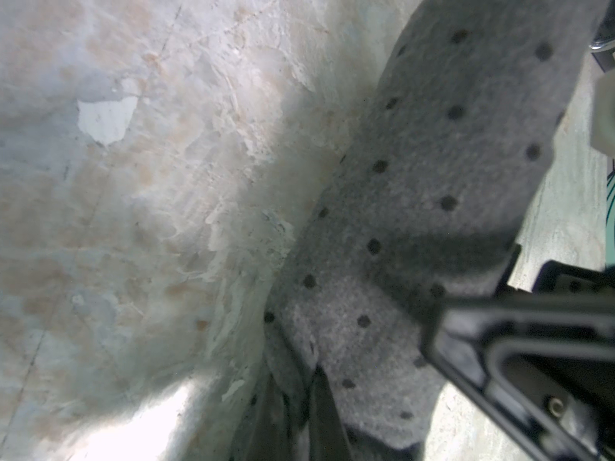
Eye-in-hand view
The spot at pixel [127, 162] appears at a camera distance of 9.0 cm.
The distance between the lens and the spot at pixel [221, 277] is 10.9 cm.
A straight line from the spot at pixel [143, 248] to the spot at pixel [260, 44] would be 9.4 cm long.
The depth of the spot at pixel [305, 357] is 9.1 cm.
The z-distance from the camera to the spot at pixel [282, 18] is 11.7 cm.
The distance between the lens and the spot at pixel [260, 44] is 11.3 cm.
